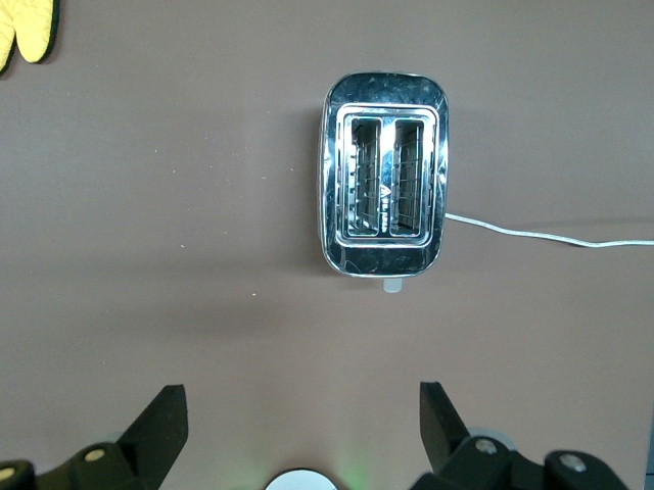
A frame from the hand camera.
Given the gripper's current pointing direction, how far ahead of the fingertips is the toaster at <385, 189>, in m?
Approx. 0.326 m.
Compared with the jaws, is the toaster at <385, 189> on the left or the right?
Right.
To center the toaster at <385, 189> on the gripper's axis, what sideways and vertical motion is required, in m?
0.082 m right; 0.092 m up.
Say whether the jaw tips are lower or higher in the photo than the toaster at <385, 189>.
Lower.
